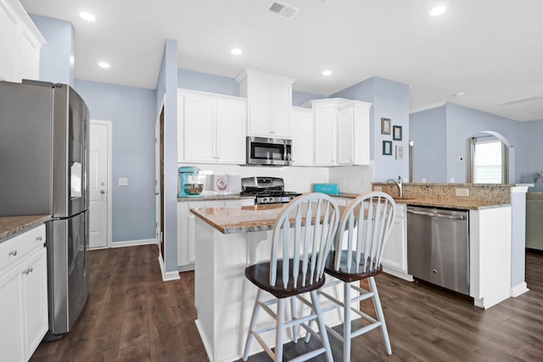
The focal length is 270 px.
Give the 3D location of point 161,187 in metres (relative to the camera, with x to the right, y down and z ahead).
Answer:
(-1.42, 0.09, 3.55)

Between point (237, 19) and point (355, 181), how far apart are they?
2.96 metres

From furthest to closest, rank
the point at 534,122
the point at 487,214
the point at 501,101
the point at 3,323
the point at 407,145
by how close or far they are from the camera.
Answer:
the point at 534,122 → the point at 501,101 → the point at 407,145 → the point at 487,214 → the point at 3,323

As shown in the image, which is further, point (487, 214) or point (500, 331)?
point (487, 214)

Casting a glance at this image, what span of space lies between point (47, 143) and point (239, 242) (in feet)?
4.70

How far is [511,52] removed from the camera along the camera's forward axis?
339 cm

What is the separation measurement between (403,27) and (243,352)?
130 inches

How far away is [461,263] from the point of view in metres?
2.53

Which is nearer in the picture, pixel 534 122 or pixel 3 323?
pixel 3 323

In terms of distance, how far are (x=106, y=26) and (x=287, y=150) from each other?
8.63 feet

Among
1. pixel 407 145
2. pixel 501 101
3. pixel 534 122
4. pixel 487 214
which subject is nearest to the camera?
pixel 487 214

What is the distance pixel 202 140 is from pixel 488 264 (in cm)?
336

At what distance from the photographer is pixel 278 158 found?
13.5 ft

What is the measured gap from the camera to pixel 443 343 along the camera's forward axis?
6.15 feet

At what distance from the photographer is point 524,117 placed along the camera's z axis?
6848 millimetres

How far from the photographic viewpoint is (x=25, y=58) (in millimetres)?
2252

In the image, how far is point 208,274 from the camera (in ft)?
5.73

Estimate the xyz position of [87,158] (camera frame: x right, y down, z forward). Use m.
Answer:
(-1.55, -0.19, 2.31)

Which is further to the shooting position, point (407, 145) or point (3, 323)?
point (407, 145)

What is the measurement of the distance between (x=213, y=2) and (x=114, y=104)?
2.88 m

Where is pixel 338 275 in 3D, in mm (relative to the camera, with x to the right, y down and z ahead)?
(389, 549, 1602)

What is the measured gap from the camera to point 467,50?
336 cm

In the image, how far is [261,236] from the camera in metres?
1.78
